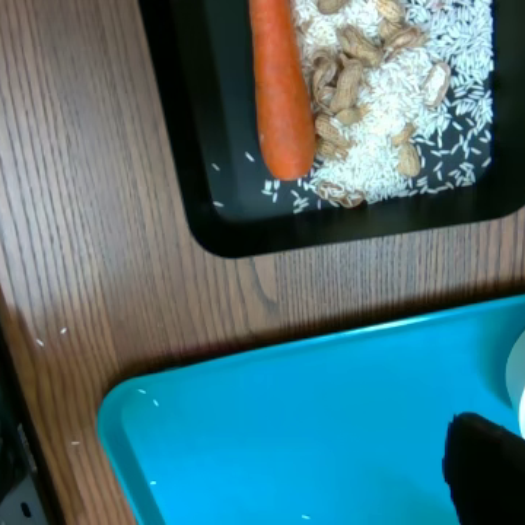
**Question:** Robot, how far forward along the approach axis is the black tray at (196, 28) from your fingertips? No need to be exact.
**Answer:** ~22 centimetres

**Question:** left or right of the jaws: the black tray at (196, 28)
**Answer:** left

